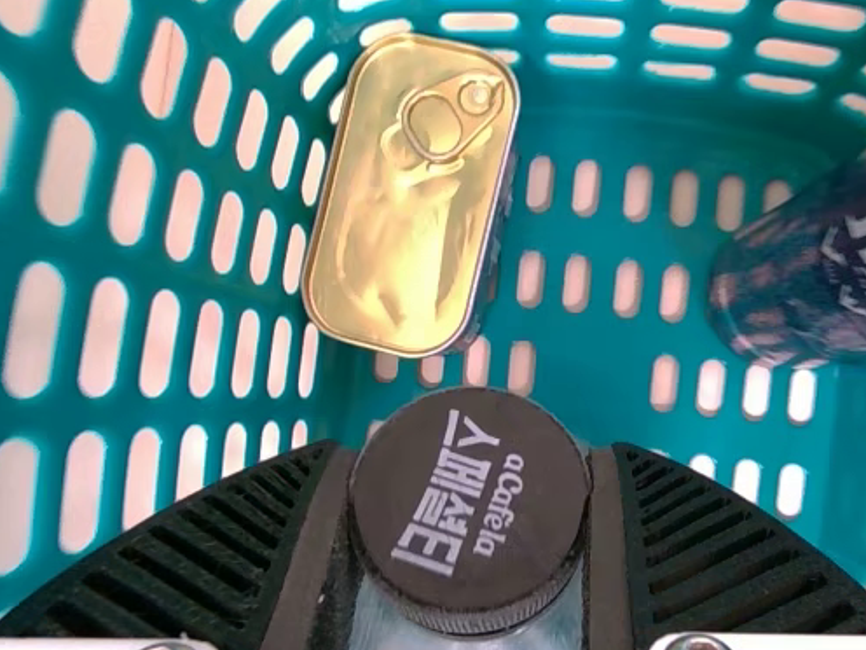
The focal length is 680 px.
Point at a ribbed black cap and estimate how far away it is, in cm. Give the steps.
Position in the image: (470, 484)
Opposite edges: (447, 633), (485, 388)
Apparent span = √((485 - 447)² + (633 - 388)²) = 248 px
True span ≈ 4.0 cm
Distance = focal length · true span / apparent span = 680 · 4.0 / 248 = 11.0 cm
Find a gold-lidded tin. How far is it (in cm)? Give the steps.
Position in the image: (414, 201)
Opposite edges: (380, 349), (452, 43)
Apparent span = √((452 - 380)² + (349 - 43)²) = 314 px
True span ≈ 10.0 cm
Distance = focal length · true span / apparent span = 680 · 10.0 / 314 = 21.7 cm
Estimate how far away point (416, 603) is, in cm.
10.4
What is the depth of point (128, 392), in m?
0.155
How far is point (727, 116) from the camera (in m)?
0.253
